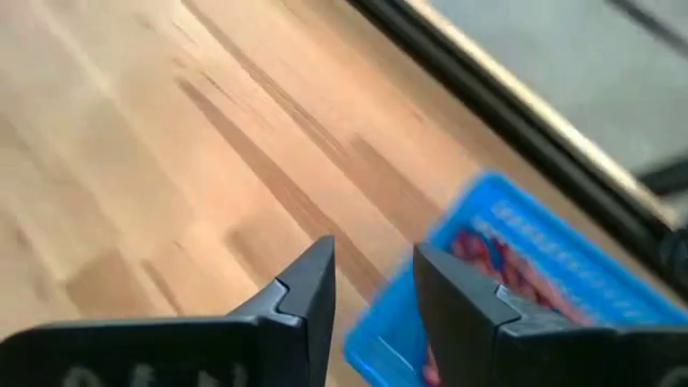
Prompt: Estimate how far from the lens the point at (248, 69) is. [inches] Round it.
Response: It's roughly 10 in from the lens.

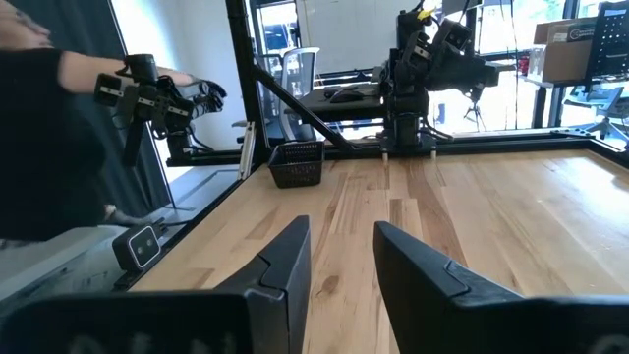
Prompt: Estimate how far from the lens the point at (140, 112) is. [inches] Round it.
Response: It's roughly 20 in from the lens.

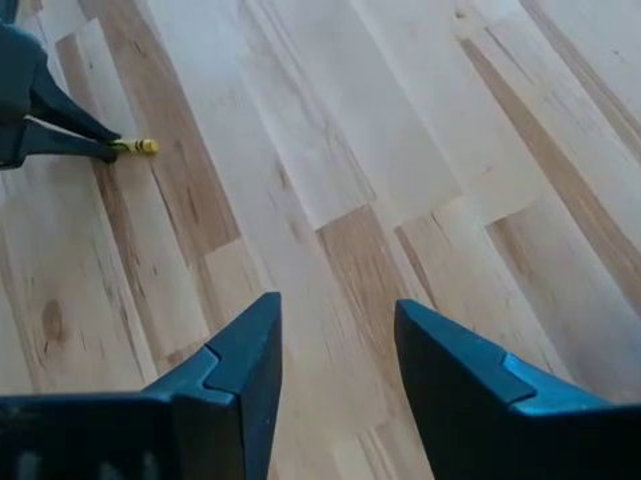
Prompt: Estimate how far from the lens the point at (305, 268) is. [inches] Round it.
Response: It's roughly 11 in from the lens.

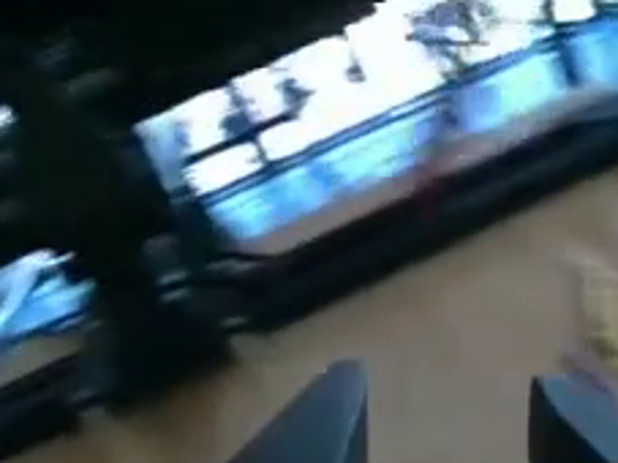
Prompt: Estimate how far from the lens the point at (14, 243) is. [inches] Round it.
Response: It's roughly 40 in from the lens.

